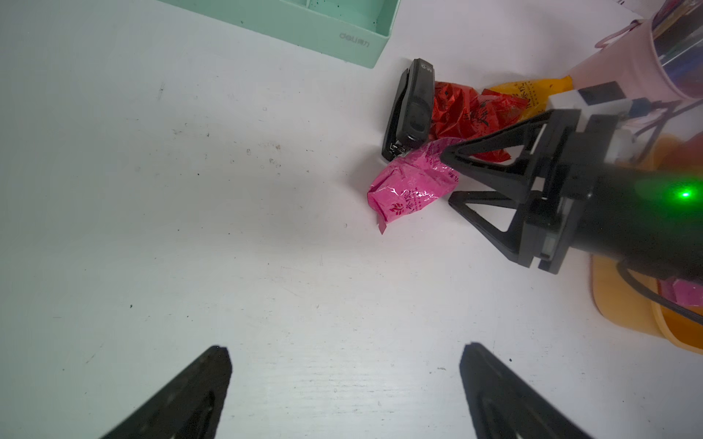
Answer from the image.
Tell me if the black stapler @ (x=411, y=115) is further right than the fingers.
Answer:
Yes.
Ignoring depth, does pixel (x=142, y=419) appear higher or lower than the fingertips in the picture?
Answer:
Lower.
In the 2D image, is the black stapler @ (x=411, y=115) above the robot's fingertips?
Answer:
Yes.
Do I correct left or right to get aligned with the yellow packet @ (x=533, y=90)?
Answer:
Right.
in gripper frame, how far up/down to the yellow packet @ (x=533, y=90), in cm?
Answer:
Up: 8 cm.
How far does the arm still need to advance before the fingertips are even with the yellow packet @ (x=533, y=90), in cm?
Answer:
26 cm.
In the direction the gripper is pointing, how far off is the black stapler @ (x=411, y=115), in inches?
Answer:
8 in.
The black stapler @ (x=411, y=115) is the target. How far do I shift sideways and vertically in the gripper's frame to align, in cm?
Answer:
Right: 6 cm; up: 6 cm.
